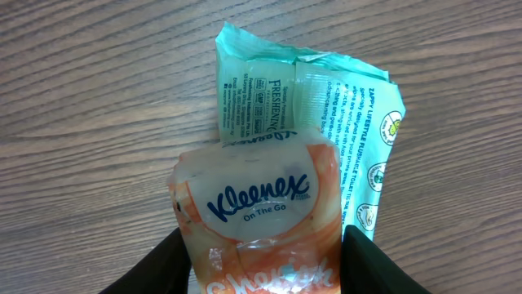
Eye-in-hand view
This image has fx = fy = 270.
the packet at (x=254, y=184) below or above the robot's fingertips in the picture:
Above.
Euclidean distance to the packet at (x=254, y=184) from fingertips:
0.03 metres.
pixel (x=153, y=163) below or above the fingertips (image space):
Above.
